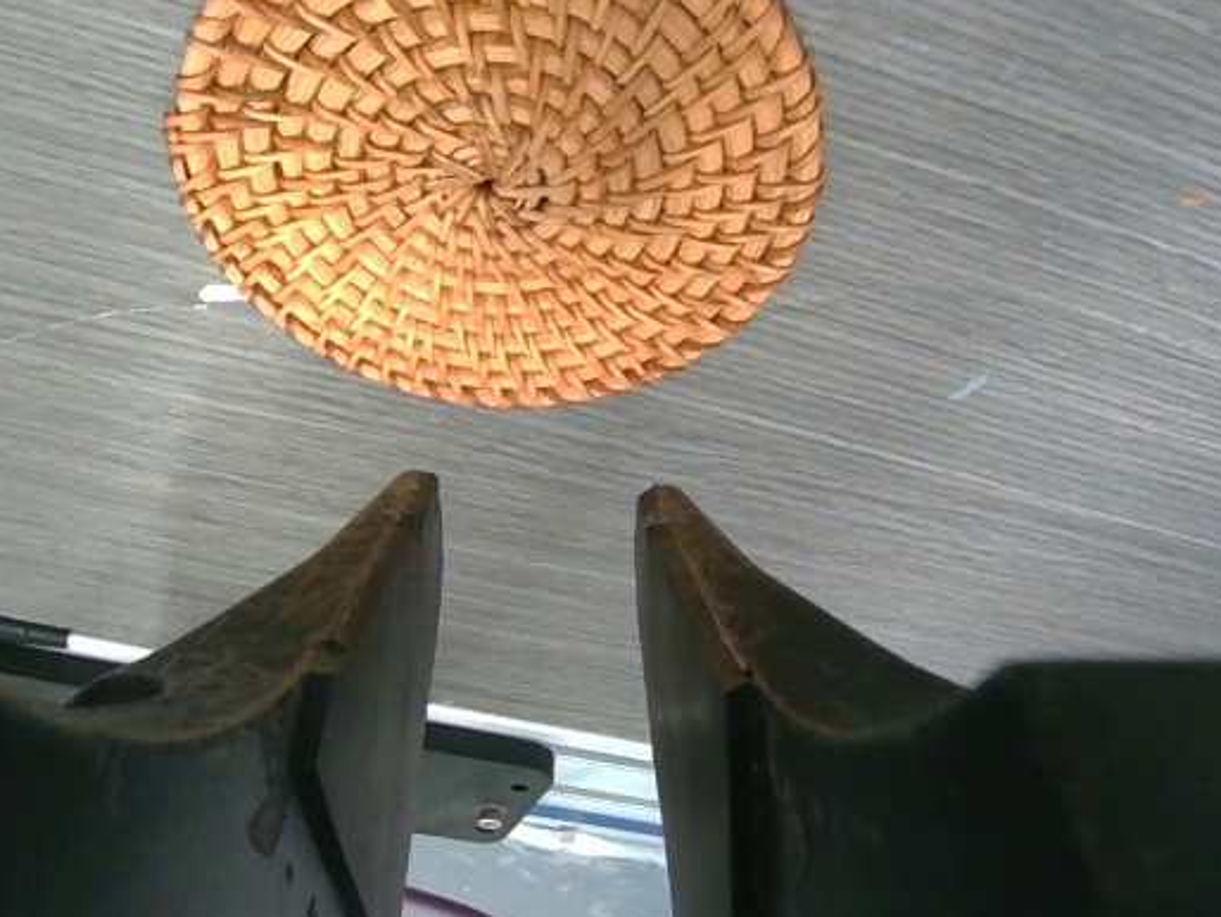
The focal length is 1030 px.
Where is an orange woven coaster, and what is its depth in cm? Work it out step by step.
Pixel: (495, 127)
Edges: (192, 27), (805, 232)
Size in the image = √((805 − 192)² + (232 − 27)²) = 646 px
True size ≈ 10.2 cm
Distance = focal length × true size / size in the image = 1030 × 10.2 / 646 = 16.3 cm
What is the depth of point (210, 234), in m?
0.18
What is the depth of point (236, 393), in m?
0.22
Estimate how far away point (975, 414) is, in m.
0.22
